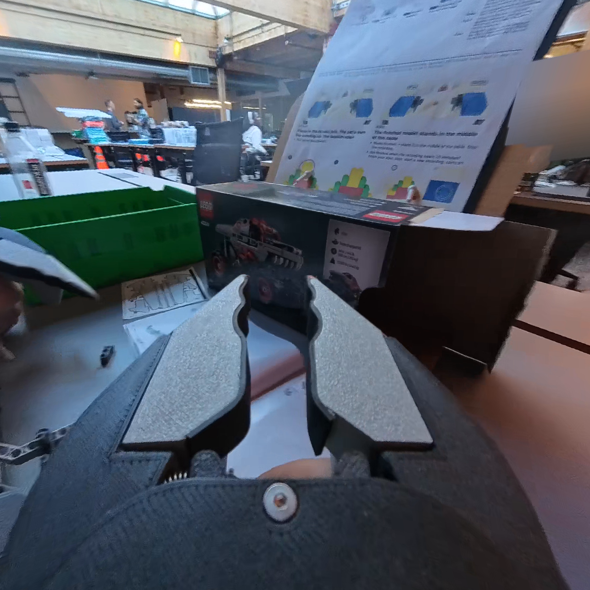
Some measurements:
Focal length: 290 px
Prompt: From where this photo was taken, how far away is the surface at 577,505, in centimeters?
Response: 18.6

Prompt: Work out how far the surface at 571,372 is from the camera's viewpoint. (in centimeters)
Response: 29.6

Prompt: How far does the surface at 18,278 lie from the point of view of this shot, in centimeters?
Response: 26.8

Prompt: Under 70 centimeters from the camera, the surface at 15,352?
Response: yes

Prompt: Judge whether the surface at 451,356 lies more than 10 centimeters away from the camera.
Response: yes

